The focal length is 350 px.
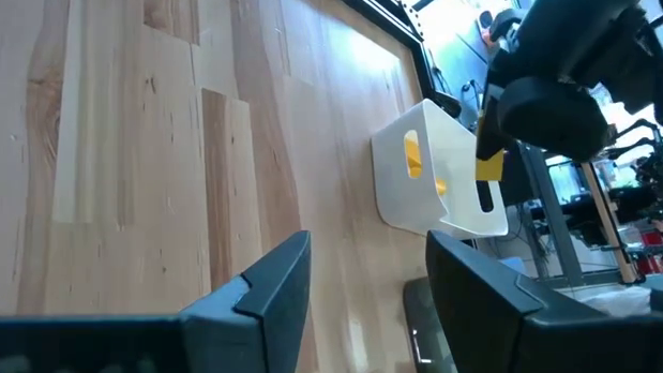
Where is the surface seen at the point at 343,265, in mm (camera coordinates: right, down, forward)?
(11, 74, 328)

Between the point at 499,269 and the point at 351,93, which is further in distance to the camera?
the point at 351,93

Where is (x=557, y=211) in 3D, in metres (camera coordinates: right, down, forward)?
(1.637, 0.182, 2.462)

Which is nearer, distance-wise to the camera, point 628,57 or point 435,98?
point 628,57

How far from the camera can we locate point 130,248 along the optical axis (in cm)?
20.4

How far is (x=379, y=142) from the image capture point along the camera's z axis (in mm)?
426

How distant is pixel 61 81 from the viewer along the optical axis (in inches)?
8.26

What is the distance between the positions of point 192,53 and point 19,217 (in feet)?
0.56

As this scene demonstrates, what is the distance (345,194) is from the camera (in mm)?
365

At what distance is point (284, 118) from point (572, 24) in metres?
0.24

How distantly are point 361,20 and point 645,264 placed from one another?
9.716ft

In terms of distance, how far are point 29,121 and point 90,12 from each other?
0.09 m

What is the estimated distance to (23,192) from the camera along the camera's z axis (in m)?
0.18

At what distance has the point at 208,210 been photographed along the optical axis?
0.819 ft

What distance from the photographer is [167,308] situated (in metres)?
0.21

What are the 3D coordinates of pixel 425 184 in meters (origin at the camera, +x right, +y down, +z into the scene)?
(0.097, -0.002, 0.356)

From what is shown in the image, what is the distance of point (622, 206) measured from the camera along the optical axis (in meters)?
2.48

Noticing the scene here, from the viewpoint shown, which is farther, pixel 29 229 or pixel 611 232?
pixel 611 232

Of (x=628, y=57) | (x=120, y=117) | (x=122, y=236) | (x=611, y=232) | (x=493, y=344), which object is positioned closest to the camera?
(x=493, y=344)

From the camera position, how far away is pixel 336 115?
403mm

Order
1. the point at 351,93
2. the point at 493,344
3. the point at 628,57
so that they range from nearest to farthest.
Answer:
the point at 493,344 → the point at 628,57 → the point at 351,93

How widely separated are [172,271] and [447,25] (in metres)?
3.94

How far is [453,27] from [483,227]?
3737 millimetres
